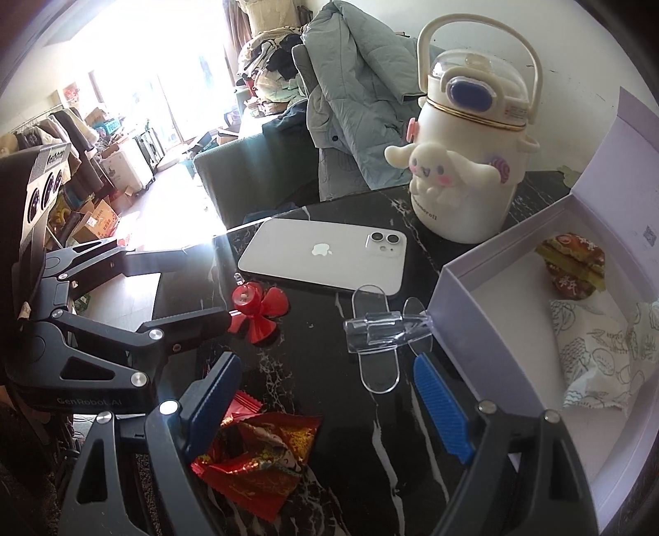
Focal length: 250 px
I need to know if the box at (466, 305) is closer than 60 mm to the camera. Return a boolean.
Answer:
False
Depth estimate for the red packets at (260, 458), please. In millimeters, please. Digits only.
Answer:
113
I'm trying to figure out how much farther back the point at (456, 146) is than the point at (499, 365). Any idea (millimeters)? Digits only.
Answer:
29
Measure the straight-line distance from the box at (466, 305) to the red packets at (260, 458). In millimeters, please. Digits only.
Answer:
141
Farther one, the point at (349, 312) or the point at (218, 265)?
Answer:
point at (218, 265)
